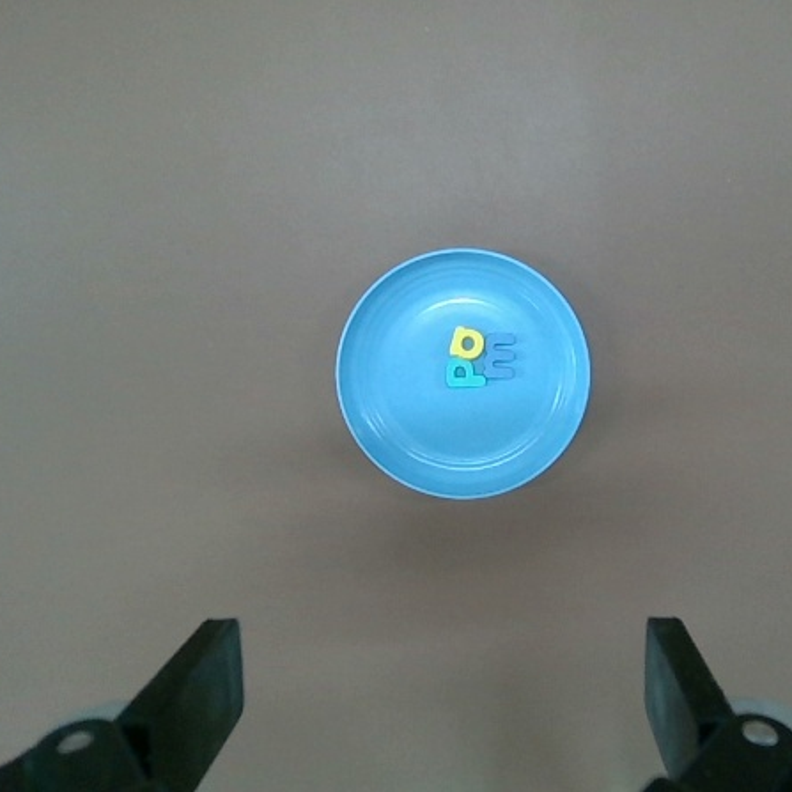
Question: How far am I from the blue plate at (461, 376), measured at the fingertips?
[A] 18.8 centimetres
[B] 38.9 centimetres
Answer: B

